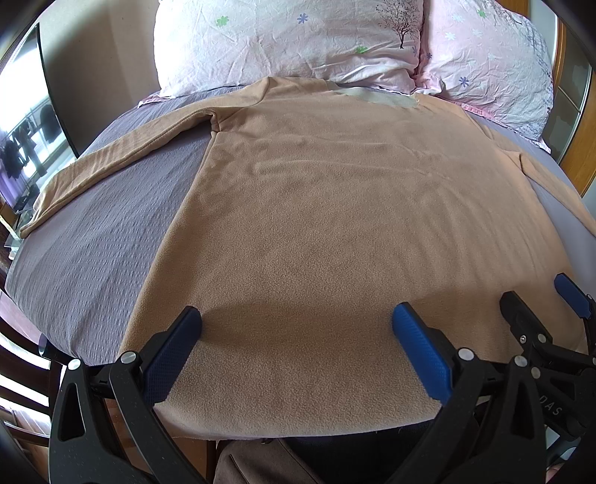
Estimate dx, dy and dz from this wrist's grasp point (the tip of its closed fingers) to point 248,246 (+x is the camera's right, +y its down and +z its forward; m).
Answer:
(-0.029, -0.032, 0.004)

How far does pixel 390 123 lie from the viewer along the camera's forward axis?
23.6cm

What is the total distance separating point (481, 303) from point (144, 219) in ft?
0.810

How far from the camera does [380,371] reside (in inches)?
3.64

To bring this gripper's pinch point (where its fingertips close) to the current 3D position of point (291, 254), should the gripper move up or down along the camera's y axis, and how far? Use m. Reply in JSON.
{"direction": "up", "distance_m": 0.028}

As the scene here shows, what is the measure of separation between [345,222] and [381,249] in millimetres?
29

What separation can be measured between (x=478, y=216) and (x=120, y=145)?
426mm

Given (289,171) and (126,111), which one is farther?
(126,111)

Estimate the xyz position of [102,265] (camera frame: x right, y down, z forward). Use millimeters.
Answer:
(-146, 17, 126)

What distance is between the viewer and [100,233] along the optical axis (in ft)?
0.470

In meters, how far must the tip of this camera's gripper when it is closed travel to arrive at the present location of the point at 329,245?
0.038

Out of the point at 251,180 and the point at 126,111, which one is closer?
the point at 251,180

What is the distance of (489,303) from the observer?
0.352 ft

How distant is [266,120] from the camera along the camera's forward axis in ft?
0.729

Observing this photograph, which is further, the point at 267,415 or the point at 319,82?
the point at 319,82

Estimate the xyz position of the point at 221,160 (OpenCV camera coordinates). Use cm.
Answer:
(-6.6, -7.1, 18.4)

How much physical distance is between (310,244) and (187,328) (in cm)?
8.2

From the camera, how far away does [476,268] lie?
0.403 feet

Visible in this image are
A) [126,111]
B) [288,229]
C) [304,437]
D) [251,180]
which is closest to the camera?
[304,437]

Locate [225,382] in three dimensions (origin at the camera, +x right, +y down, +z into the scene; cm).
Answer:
(-3.4, 6.6, 9.0)

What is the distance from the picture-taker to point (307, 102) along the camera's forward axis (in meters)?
0.267

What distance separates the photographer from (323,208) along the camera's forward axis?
0.152 m

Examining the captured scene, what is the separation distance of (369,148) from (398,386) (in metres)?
0.195

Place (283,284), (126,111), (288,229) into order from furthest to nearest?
(126,111) > (288,229) > (283,284)

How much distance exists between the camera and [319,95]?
0.953 feet

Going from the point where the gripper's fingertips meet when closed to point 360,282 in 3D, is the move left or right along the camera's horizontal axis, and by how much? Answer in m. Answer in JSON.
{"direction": "right", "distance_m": 0.035}

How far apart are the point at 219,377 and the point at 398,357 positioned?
87 millimetres
